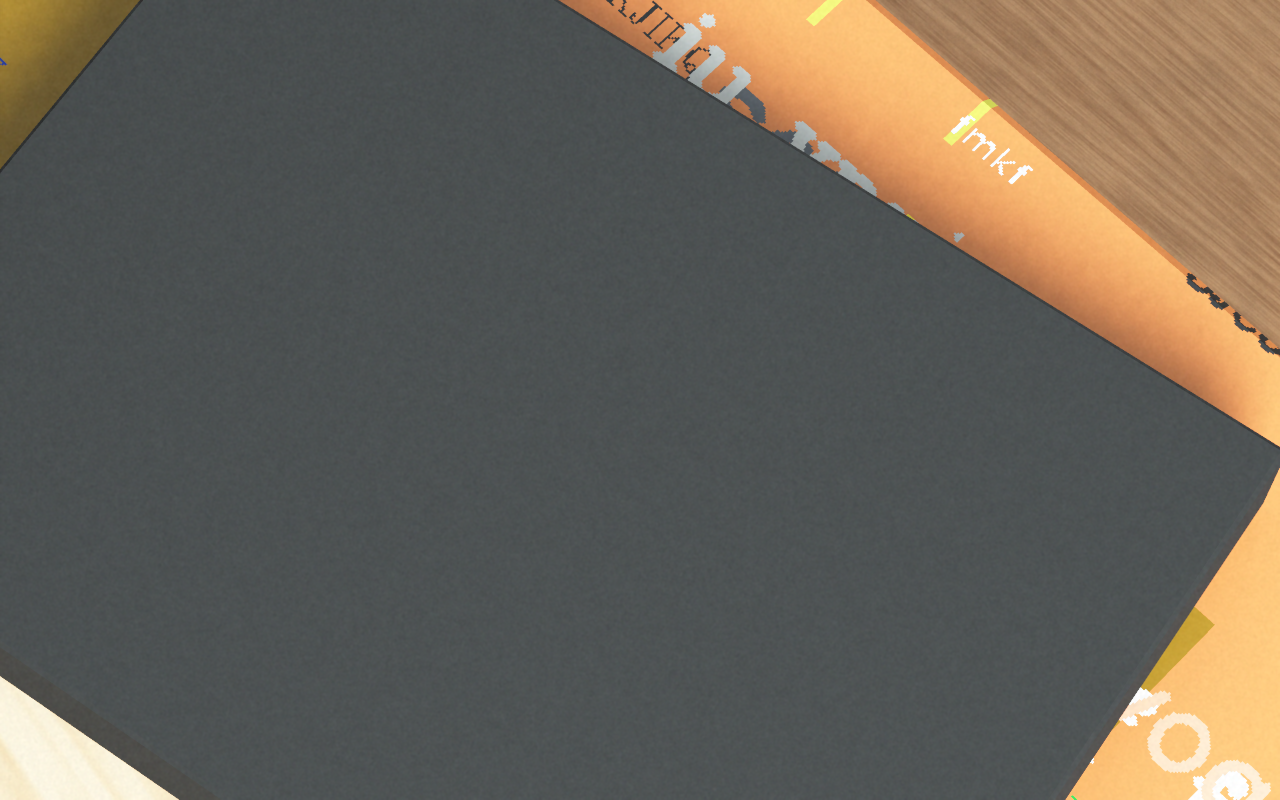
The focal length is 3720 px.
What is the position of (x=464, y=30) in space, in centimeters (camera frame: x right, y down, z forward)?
(-2.9, -6.1, 61.3)

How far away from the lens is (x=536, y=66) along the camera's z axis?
24.03 inches

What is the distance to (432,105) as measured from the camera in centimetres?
60.8

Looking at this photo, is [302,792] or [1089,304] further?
[1089,304]

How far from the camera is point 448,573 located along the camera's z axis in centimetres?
57.9

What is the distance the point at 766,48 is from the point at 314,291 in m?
0.097

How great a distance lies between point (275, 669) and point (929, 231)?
0.127m

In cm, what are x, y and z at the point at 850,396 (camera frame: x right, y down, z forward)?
(3.3, -0.1, 58.9)

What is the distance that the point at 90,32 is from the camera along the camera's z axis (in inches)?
25.32

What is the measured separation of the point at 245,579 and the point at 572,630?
0.169 feet

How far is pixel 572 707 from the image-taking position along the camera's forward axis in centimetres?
57.1

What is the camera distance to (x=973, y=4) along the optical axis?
144.7 cm

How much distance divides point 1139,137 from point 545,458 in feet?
2.862

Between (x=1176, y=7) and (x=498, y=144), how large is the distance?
0.879 metres

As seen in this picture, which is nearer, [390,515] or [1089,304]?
[390,515]

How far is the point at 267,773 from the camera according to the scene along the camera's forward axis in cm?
56.7

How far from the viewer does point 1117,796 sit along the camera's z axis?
594 millimetres

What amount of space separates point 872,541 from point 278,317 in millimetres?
101

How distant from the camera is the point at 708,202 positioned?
60.2cm

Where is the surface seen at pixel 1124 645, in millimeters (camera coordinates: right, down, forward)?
(75, 38, 575)
